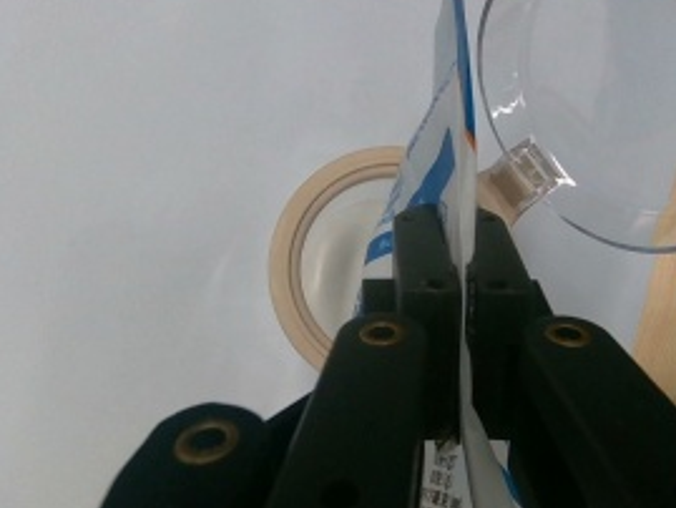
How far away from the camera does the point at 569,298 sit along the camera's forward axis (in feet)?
0.86

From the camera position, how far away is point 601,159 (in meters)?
0.27

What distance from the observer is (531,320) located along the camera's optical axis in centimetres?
8.3

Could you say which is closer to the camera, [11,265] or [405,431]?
[405,431]

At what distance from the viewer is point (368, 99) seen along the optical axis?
27.8 cm

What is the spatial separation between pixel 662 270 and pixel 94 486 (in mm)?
292

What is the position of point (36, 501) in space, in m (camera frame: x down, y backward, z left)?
(0.107, -0.249, 0.128)

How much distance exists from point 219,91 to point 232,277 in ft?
0.30

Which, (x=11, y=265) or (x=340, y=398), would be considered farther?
(x=11, y=265)

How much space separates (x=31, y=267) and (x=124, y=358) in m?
0.06

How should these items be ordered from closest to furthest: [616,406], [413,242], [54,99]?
1. [616,406]
2. [413,242]
3. [54,99]

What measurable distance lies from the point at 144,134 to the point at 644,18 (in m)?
0.27

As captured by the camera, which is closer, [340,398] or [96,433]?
[340,398]

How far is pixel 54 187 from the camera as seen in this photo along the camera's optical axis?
27.1cm

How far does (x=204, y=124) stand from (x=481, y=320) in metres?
0.22

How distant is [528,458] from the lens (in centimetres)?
7.2

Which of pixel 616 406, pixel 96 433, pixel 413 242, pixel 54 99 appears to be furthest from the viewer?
pixel 54 99

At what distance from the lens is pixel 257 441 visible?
6.3 cm

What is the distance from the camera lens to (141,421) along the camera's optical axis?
0.25m

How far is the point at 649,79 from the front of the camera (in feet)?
0.92

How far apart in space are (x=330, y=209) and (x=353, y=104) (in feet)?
0.39

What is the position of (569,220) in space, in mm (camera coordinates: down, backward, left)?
(-10, -149, -66)

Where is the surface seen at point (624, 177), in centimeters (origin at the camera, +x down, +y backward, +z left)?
(-4.1, -27.2, -15.1)
